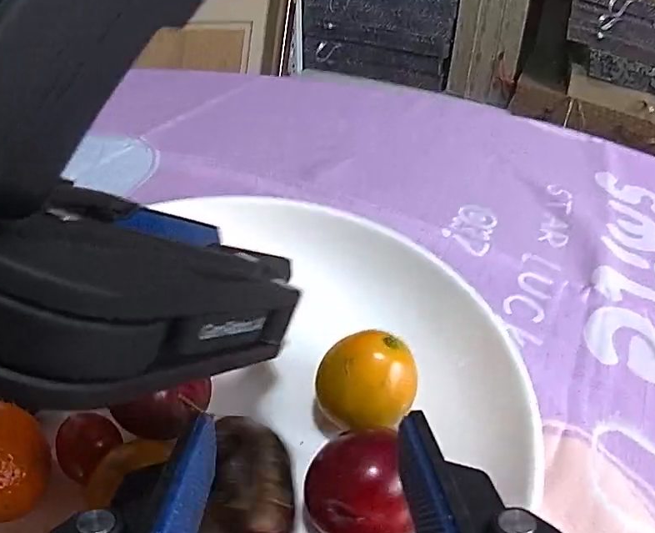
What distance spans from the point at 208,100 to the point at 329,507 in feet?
1.531

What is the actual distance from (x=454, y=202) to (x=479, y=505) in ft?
0.954

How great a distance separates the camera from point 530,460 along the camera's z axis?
148 mm

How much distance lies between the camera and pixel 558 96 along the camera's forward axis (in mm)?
1038

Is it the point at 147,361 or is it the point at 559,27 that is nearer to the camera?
the point at 147,361

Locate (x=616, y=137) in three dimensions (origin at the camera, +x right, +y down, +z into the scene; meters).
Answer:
(0.659, -0.302, 1.011)

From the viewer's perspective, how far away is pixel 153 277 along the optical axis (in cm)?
7.6

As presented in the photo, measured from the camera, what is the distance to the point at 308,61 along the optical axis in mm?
1299

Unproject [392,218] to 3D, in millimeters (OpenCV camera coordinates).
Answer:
(42, -31, 326)

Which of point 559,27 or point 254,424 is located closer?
point 254,424

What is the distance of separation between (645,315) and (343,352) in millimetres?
198

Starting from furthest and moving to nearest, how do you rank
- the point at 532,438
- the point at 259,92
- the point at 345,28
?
the point at 345,28, the point at 259,92, the point at 532,438

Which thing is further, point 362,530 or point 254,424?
point 254,424

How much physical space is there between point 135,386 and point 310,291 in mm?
172

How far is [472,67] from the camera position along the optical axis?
3.757 feet

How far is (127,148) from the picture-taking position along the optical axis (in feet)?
1.373

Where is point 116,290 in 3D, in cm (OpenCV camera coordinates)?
(-3.0, 0.3, 6.8)

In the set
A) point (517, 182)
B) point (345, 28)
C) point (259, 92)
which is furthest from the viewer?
point (345, 28)

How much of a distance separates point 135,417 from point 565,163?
0.396 metres

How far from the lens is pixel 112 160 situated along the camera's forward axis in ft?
1.311

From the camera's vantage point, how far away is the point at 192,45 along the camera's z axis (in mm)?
1239

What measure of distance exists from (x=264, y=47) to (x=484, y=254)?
1.060 metres

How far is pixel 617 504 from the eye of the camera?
0.167 meters
